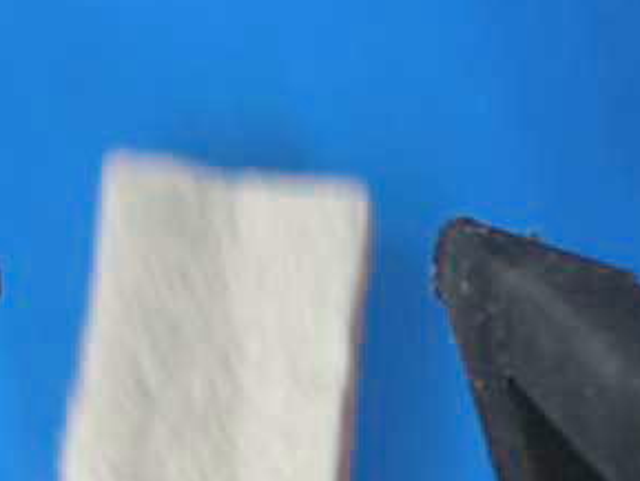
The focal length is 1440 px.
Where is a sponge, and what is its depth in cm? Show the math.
Location: (209, 413)
Edges: (70, 412), (349, 444)
Size in pixels = √((349 - 70)² + (444 - 412)²) = 281 px
Physical size ≈ 5.5 cm
Depth = focal length · physical size / size in pixels = 1440 · 5.5 / 281 = 28.2 cm
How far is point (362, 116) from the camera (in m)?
0.33
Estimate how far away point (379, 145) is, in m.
0.32
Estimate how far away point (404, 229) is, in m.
0.32
